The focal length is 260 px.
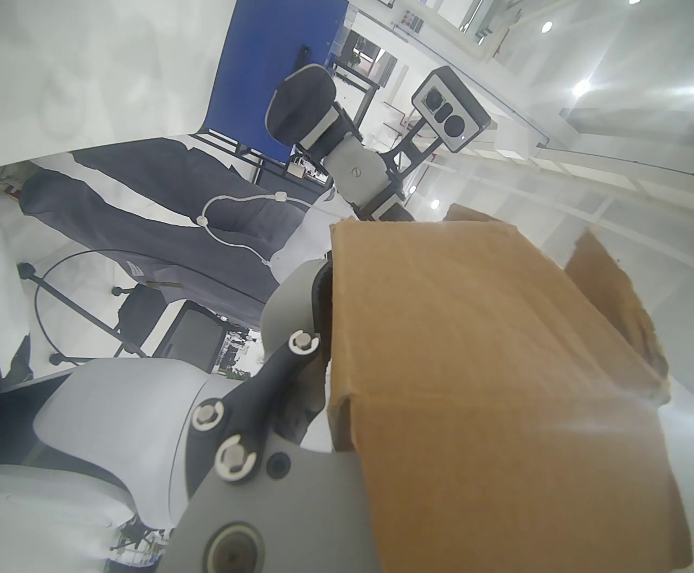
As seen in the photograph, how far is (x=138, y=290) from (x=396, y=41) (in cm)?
606.1

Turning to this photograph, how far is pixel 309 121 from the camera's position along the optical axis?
198mm

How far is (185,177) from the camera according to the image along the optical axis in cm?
80.2

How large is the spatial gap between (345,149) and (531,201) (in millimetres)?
6265

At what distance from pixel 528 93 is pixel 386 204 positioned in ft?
21.400

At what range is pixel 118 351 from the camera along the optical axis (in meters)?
1.257

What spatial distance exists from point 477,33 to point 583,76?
2259 millimetres

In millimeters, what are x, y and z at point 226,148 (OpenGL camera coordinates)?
(-843, 1056, -1953)

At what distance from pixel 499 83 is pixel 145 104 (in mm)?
6361

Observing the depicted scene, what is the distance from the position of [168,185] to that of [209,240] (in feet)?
0.828

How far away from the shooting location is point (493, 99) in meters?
4.636

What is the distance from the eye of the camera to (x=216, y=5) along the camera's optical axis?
395 millimetres

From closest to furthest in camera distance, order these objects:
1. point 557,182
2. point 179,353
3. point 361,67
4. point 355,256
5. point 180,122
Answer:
1. point 355,256
2. point 180,122
3. point 179,353
4. point 557,182
5. point 361,67

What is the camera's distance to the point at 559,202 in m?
4.491

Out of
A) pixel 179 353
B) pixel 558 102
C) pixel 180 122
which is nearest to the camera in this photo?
pixel 180 122

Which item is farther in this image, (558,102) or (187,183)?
(558,102)

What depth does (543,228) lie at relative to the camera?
15.109ft

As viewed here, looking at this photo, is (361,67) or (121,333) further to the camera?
(361,67)

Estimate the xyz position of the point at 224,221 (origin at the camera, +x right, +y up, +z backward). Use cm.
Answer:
(-36.2, 20.8, -82.8)

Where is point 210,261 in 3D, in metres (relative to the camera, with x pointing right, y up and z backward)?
(-0.357, 0.071, -0.728)

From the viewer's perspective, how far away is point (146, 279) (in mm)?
746

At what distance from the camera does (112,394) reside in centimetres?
34.4

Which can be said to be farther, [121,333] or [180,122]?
[121,333]
